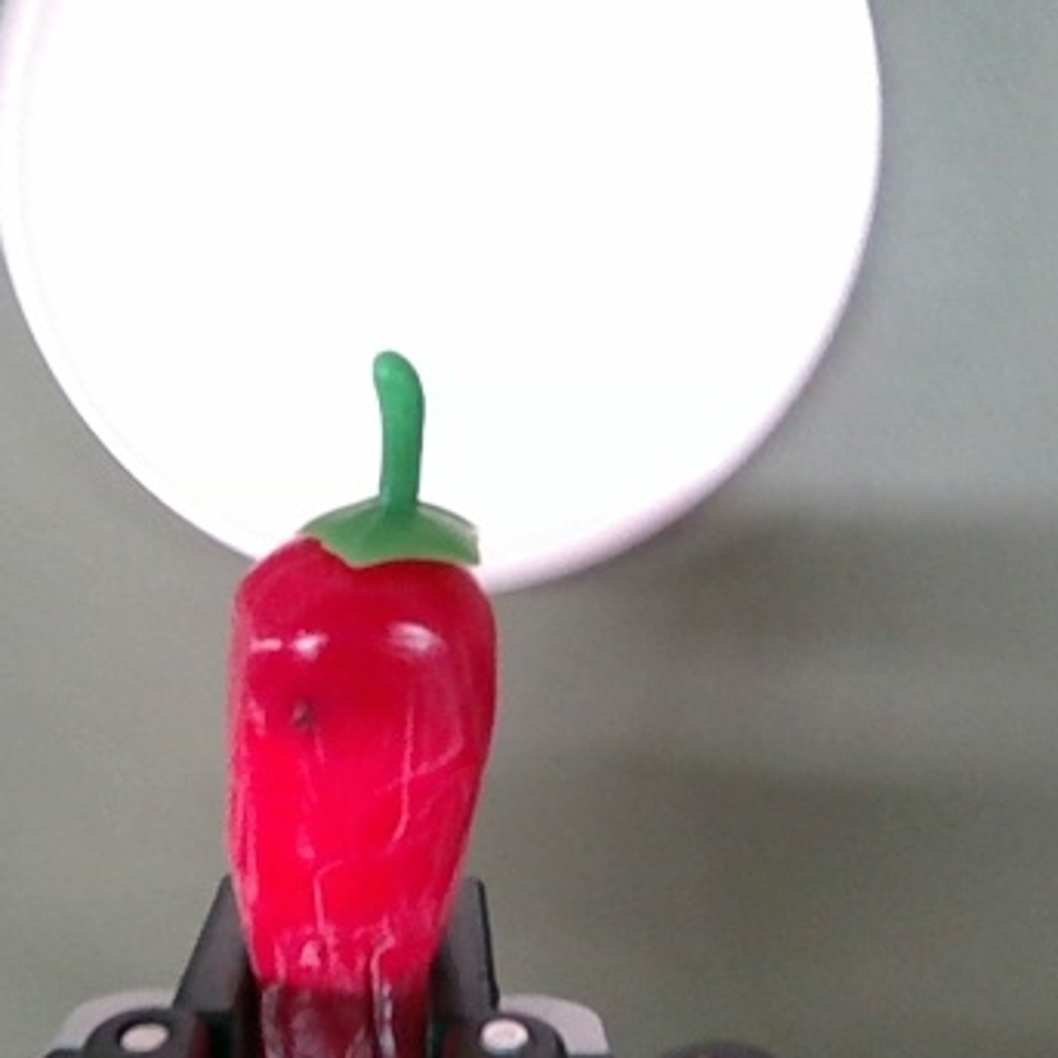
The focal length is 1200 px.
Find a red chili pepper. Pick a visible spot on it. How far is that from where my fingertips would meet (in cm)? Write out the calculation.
Where the fingertips would meet: pixel (351, 946), depth ≈ 16.4 cm
Red chili pepper: pixel (365, 643), depth ≈ 12.0 cm
Ahead = object depth − fingertip depth = 12.0 − 16.4 = -4.4 cm
Right of the fingertips ≈ 0.4 cm
Down from the fingertips ≈ -4.7 cm
Total distance = √(ahead² + right² + down²) = √((-4.4)² + 0.4² + (-4.7)²) = 6.5 cm
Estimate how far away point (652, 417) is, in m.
0.260
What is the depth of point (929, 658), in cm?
26.7
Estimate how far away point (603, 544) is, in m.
0.262
